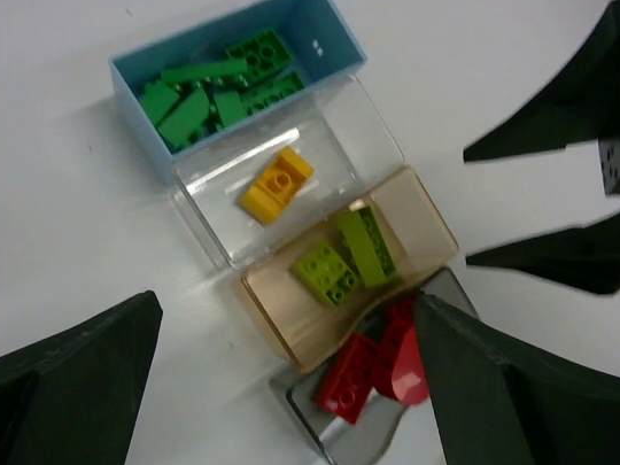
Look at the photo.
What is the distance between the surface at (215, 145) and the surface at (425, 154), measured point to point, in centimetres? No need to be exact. Looks like 22 centimetres.
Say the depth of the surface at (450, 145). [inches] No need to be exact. That's 18 inches.
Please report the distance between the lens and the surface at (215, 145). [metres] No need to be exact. Approximately 0.30 metres.
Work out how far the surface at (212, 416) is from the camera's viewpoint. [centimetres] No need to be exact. Depth: 33 centimetres.
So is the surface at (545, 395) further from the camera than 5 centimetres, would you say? Yep.
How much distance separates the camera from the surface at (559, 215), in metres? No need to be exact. Estimated at 0.49 metres.
